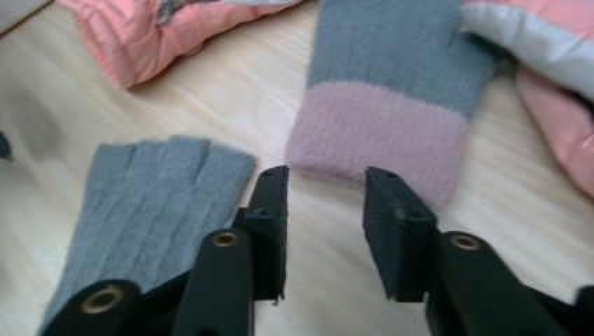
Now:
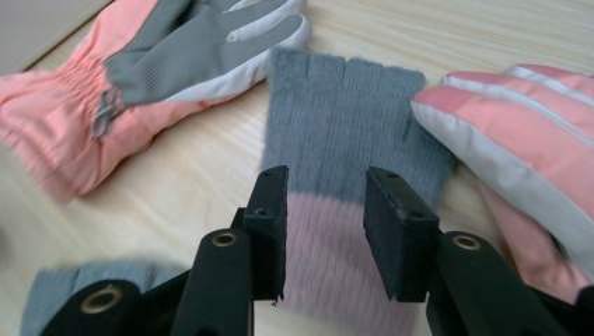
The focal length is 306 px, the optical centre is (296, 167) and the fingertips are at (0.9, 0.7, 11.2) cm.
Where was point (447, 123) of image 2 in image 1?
[499, 13]
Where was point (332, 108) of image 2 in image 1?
[380, 19]
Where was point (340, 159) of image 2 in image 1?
[389, 57]
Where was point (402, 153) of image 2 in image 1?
[446, 57]
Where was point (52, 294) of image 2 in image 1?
[113, 162]
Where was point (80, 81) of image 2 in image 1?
out of view
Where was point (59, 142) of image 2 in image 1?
[128, 21]
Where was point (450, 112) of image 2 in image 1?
[504, 3]
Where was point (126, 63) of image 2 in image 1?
out of view
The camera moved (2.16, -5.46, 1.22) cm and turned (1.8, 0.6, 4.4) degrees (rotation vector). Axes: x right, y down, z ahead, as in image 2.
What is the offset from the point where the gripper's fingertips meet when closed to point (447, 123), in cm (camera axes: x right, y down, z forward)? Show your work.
In image 1: (499, 13)
Lens distortion: small
With the camera's turn undone = (499, 13) rotated by (-1.8, -0.6, -4.4) degrees = (480, 11)
Parallax in y = 11 - 123 = -112 px
Pixels from centre = 11 - 167 = -156 px
Depth = (focal length * move down - pixels from centre * move ahead) / parallax = (306 * (-5.46) - (-156) * 1.22) / (-112) = (-1670.76 - (-190.32)) / (-112) = -1480.44 / (-112) = 13.2 cm
Right of the camera = (x - centre x) * depth / focal length = (447 - 296) * 13.2 / 306 = 6.5 cm
Down from the camera = (y - centre y) * depth / focal length = (123 - 167) * 13.2 / 306 = -1.9 cm
Offset = (right, down, depth) - fingertips = (6.5, -1.9, 13.2) - (0.9, 0.7, 11.2) = (5.6, -2.6, 2.0) cm
Between the fingers? no
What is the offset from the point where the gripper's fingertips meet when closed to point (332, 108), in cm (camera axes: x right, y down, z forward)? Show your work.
In image 1: (380, 19)
Lens distortion: small
With the camera's turn undone = (380, 19) rotated by (-1.8, -0.6, -4.4) degrees = (364, 25)
Parallax in y = 25 - 108 = -83 px
Pixels from centre = 25 - 167 = -142 px
Depth = (focal length * move down - pixels from centre * move ahead) / parallax = (306 * (-5.46) - (-142) * 1.22) / (-83) = (-1670.76 - (-173.24)) / (-83) = -1497.52 / (-83) = 18.0 cm
Right of the camera = (x - centre x) * depth / focal length = (332 - 296) * 18.0 / 306 = 2.1 cm
Down from the camera = (y - centre y) * depth / focal length = (108 - 167) * 18.0 / 306 = -3.5 cm
Offset = (right, down, depth) - fingertips = (2.1, -3.5, 18.0) - (0.9, 0.7, 11.2) = (1.2, -4.2, 6.8) cm
Between the fingers? no
